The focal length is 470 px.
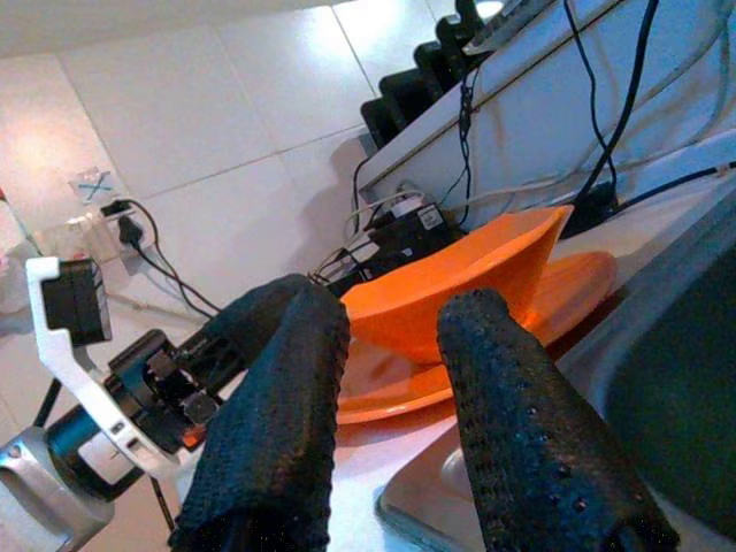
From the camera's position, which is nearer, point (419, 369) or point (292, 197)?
point (419, 369)

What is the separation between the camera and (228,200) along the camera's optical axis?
84.7 centimetres

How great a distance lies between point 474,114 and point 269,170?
424 mm

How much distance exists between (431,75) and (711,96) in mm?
415

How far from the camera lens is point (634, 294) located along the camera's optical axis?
0.261 m

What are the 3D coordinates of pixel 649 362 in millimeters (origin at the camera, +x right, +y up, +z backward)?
(134, -45, -216)

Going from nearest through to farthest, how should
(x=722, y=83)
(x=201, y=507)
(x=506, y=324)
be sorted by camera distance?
(x=201, y=507) < (x=506, y=324) < (x=722, y=83)

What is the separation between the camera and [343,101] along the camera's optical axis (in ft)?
3.196

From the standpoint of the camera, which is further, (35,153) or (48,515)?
(35,153)

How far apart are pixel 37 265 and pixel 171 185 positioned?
2.130 feet

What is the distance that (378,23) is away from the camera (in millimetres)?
1039

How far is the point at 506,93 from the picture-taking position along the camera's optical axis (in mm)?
573

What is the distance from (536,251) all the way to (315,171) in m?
0.723

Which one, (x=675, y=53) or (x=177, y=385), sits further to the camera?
(x=675, y=53)

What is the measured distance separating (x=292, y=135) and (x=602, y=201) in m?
0.617

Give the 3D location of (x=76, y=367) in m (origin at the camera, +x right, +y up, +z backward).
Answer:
(-0.133, -0.045, -0.206)

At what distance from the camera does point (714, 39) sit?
38.8cm

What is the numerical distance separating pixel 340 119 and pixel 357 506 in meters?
0.889

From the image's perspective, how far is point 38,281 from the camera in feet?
0.680

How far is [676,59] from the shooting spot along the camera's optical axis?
0.412 m

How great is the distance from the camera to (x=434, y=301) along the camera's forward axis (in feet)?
0.852

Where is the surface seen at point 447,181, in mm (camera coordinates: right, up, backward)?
(129, 143, -747)

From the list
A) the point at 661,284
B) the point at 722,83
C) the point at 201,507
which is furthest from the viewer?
the point at 722,83
